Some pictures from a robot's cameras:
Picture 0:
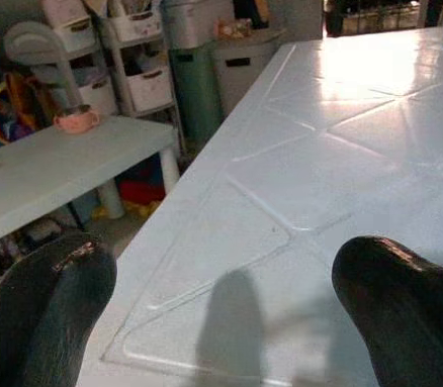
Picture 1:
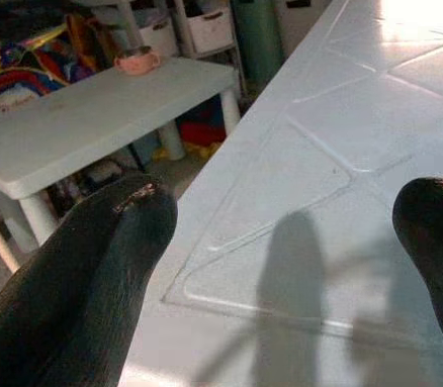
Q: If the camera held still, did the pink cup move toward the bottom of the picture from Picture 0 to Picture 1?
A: no
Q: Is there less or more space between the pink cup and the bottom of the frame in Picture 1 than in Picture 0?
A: more
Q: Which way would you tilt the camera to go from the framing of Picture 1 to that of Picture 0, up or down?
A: up
